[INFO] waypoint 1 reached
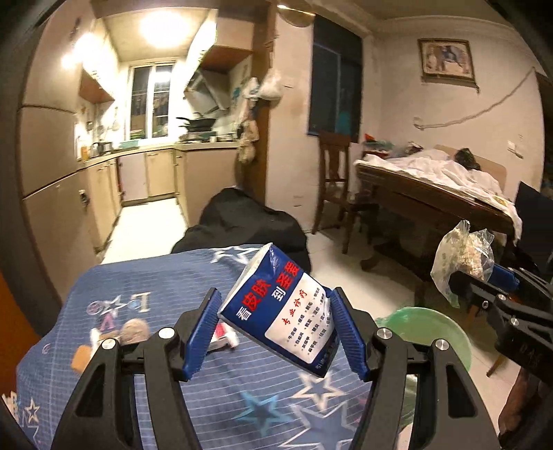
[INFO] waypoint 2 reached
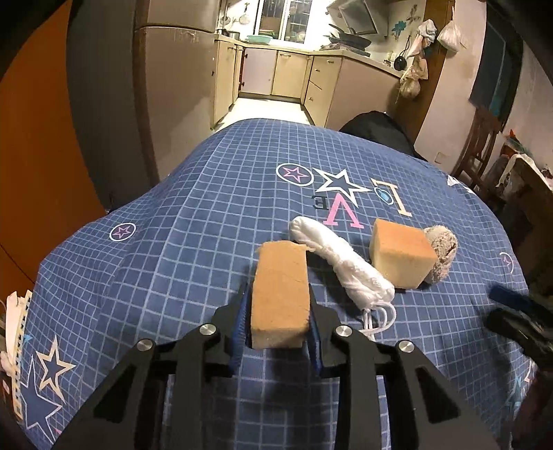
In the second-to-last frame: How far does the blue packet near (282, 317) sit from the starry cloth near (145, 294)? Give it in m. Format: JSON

{"result_m": 0.406}

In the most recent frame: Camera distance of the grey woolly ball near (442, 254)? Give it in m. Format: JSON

{"result_m": 0.122}

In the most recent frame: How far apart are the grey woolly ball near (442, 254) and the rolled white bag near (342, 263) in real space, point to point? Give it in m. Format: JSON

{"result_m": 0.084}

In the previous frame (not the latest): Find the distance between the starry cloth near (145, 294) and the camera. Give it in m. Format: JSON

{"result_m": 0.380}

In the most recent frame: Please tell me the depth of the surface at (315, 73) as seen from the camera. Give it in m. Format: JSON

{"result_m": 1.598}

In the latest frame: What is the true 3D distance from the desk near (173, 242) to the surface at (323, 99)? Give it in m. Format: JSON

{"result_m": 1.703}

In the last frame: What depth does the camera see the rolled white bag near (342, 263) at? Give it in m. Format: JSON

{"result_m": 0.125}

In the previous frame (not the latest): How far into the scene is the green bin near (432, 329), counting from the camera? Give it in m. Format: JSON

{"result_m": 0.386}

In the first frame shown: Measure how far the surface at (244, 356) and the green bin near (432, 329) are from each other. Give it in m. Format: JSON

{"result_m": 0.454}

